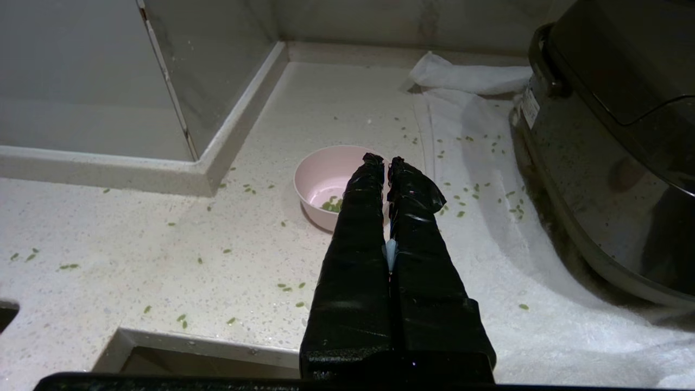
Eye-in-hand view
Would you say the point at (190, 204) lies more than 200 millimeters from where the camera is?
yes
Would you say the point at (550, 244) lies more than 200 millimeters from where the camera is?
yes
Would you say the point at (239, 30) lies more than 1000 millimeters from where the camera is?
no
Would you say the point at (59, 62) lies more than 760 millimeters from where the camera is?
no
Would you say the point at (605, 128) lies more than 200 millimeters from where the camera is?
yes
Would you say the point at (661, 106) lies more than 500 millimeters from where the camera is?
no
